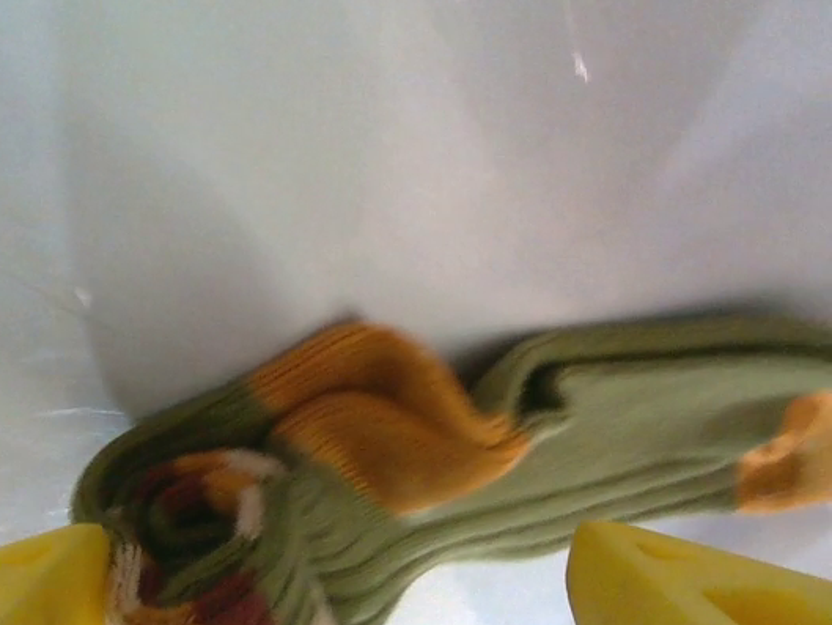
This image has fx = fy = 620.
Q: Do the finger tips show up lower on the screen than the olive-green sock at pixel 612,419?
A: yes
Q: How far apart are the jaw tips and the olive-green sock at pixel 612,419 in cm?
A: 8.7 cm
